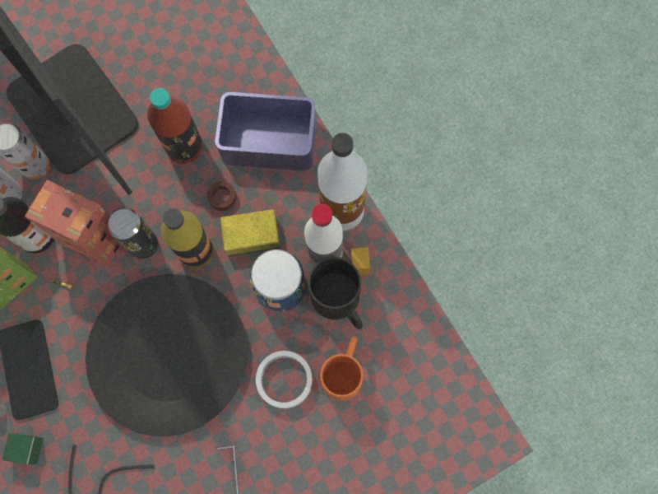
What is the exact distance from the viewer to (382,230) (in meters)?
1.357

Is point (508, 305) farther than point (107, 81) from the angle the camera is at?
Yes

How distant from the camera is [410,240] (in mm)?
2086

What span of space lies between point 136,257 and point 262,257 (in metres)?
0.242

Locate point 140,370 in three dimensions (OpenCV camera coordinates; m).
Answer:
(-0.315, 0.205, 1.296)

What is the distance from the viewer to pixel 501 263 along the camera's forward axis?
2.065 meters

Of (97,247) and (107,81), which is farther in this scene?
(107,81)

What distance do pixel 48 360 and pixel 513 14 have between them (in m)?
1.639

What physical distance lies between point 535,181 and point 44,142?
4.257ft

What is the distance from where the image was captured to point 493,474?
4.089 feet

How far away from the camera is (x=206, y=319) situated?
1314 mm

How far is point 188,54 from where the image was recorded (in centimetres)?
145.3

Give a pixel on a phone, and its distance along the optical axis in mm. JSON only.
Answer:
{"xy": [28, 370], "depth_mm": 1295}

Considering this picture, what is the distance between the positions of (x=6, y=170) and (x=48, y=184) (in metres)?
0.238

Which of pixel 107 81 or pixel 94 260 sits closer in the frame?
pixel 94 260

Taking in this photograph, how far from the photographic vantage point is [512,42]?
2236mm

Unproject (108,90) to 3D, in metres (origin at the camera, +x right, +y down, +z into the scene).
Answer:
(-0.404, -0.286, 1.425)

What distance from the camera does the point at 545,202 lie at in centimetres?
210.7
